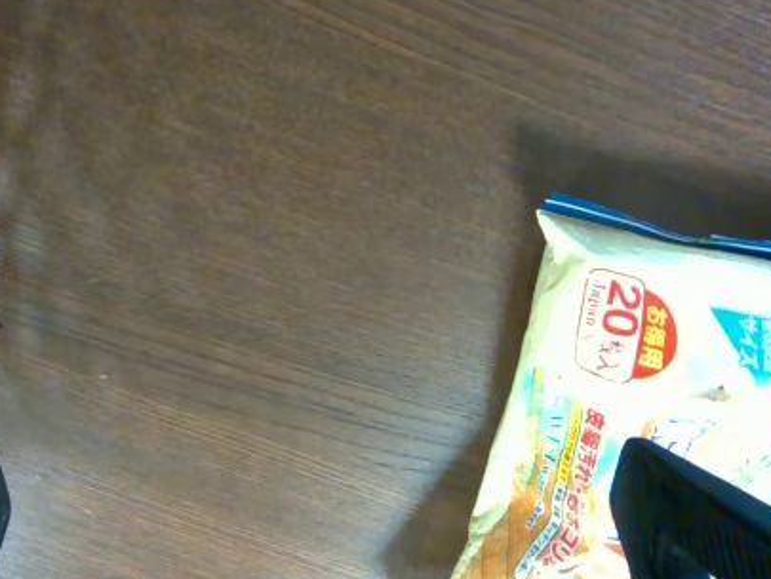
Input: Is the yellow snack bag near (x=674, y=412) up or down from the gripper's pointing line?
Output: down
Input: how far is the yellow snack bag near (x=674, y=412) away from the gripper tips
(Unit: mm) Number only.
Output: 176
